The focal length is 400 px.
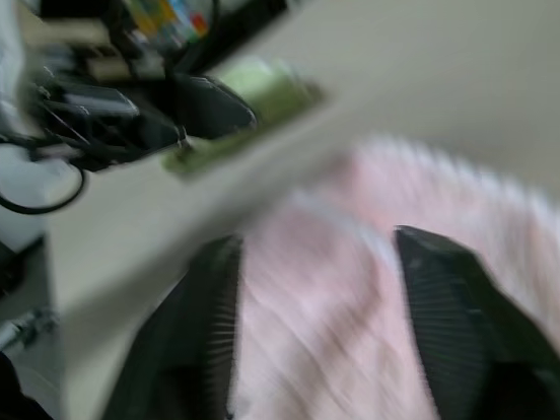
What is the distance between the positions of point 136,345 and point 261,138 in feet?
1.040

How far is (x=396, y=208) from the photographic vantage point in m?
0.209

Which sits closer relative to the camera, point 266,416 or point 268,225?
point 266,416

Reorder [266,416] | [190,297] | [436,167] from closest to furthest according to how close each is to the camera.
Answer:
[190,297] < [266,416] < [436,167]

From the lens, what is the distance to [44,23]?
7.75 inches

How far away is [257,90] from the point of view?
0.389 m

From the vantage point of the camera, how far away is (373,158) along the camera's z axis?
25.5 cm

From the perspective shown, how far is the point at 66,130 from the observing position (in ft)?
0.647

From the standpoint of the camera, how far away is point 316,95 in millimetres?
382

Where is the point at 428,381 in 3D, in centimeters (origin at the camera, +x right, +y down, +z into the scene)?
(3.1, 3.6, 8.1)

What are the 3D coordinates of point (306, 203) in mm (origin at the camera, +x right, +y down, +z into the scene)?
(17, -4, 253)

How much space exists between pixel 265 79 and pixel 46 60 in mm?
223

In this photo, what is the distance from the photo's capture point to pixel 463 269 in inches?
2.88

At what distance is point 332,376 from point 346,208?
0.335 feet

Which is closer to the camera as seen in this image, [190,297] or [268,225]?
[190,297]

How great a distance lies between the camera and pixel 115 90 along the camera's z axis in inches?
7.23

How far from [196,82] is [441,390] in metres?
0.184

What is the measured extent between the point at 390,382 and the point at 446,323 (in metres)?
0.078

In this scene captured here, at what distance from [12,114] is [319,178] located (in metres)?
0.180

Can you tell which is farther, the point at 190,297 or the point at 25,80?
the point at 25,80

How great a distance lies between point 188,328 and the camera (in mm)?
66

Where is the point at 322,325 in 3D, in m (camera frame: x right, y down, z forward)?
(0.018, 0.050, 0.173)

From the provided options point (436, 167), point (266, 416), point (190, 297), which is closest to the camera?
point (190, 297)
